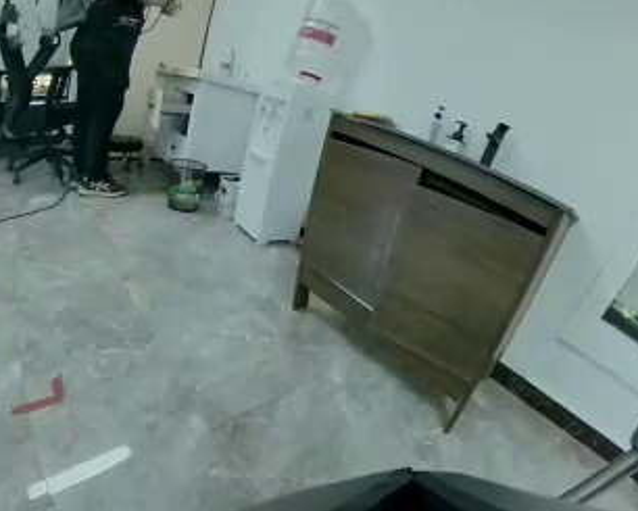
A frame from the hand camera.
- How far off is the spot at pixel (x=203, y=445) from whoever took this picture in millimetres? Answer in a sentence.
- That's 703 mm.
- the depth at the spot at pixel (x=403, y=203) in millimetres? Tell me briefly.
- Around 868 mm.
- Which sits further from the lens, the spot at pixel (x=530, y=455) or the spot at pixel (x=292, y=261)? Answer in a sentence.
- The spot at pixel (x=292, y=261) is farther.
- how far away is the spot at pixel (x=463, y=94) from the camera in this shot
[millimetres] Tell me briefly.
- About 1179 mm.
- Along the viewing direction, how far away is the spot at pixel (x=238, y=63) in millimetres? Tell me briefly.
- Somewhere near 2445 mm.
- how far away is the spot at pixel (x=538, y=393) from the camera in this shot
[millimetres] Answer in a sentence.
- I'd estimate 999 mm.
